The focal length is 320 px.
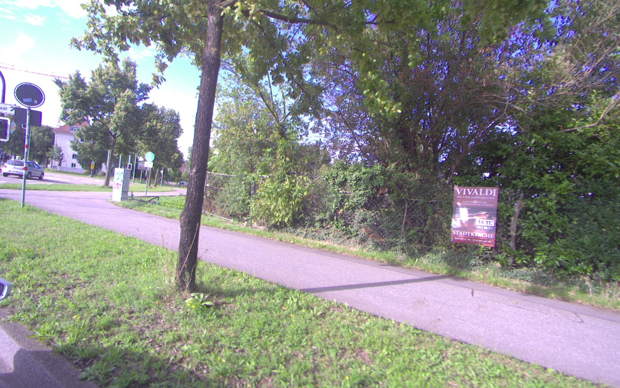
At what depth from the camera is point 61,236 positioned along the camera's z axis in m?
6.17

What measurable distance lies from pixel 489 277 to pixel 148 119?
2555cm

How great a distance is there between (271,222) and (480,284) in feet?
20.7

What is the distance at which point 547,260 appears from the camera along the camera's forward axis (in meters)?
6.00

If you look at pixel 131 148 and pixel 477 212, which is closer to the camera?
pixel 477 212

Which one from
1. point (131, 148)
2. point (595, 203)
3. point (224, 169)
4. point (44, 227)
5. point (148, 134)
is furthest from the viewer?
point (131, 148)

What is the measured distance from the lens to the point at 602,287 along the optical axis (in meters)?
5.55

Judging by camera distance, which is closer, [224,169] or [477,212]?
[477,212]

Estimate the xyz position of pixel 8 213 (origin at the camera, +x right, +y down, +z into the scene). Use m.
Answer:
(-7.71, 0.26, 8.10)

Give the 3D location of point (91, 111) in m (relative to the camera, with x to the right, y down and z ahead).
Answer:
(-16.15, -6.45, 23.38)

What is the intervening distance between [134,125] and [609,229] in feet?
87.5

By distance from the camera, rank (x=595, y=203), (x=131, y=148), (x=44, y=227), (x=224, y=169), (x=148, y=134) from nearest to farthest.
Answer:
(x=595, y=203) < (x=44, y=227) < (x=224, y=169) < (x=148, y=134) < (x=131, y=148)

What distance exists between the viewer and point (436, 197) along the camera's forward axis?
745 cm

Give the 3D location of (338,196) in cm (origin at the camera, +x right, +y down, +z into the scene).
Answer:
(71, -17, 835)

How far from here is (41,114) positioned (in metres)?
9.49

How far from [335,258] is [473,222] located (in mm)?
3012

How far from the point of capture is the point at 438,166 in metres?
7.83

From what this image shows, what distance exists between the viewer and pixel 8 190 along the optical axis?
623 inches

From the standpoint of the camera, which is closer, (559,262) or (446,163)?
(559,262)

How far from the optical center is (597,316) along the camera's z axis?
15.9 ft

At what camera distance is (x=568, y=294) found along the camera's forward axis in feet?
18.3

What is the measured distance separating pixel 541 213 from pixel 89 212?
12.4 m

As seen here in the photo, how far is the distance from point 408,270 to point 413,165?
94.0 inches
